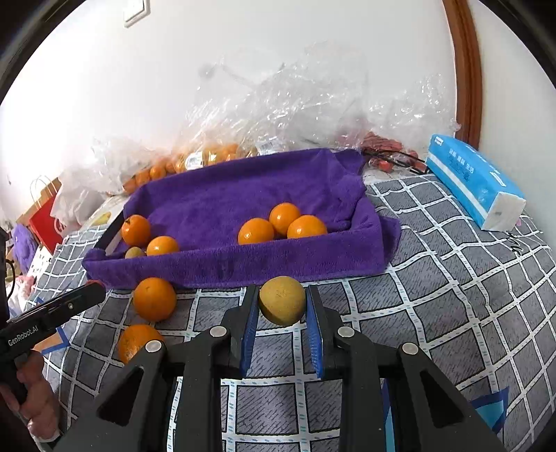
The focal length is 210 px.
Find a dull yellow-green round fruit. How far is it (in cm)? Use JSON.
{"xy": [282, 301], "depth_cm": 10.4}
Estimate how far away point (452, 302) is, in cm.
11.5
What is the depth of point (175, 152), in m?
0.436
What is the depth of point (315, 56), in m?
0.194
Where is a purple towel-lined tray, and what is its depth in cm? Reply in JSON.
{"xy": [243, 268], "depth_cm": 16.5}
